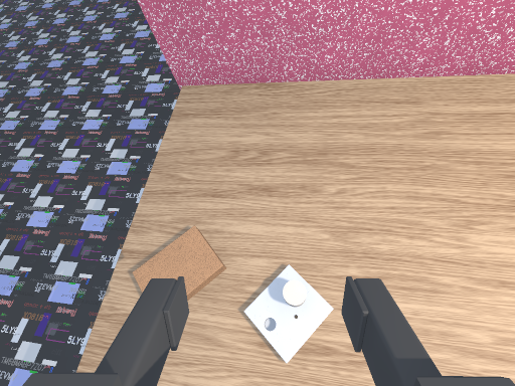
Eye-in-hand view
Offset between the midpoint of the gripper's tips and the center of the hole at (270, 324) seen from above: 28 mm
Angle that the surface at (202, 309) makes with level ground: 0°
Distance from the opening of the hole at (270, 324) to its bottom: 14 mm
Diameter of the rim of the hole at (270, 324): 18 mm
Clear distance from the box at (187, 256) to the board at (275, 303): 75 mm
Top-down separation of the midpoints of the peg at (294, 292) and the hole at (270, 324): 58 mm
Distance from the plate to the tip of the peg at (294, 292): 29 mm
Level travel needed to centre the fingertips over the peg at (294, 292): 38 mm
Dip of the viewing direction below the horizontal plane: 61°
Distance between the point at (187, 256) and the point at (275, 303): 169 mm
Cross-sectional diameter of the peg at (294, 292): 35 mm
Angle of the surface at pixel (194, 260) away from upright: 90°
